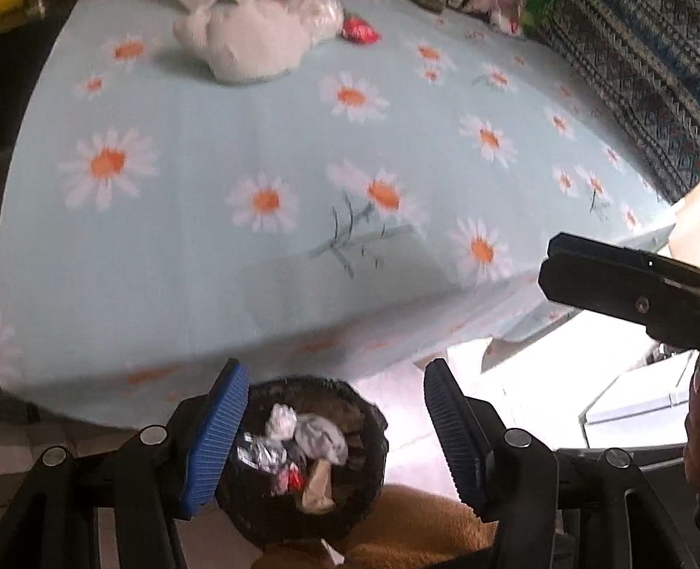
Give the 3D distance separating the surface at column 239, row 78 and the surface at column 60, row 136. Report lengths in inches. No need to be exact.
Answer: Around 5 in, point to point.
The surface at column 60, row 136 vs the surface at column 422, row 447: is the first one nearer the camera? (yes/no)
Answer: yes
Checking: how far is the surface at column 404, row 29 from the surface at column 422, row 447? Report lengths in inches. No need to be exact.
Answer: Looks like 44 in.
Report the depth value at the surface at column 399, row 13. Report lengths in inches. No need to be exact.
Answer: Maybe 15 in.
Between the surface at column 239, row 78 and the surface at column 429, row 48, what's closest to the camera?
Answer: It looks like the surface at column 239, row 78 is nearer.
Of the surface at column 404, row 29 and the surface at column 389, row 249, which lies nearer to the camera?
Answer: The surface at column 389, row 249 is the nearer one.
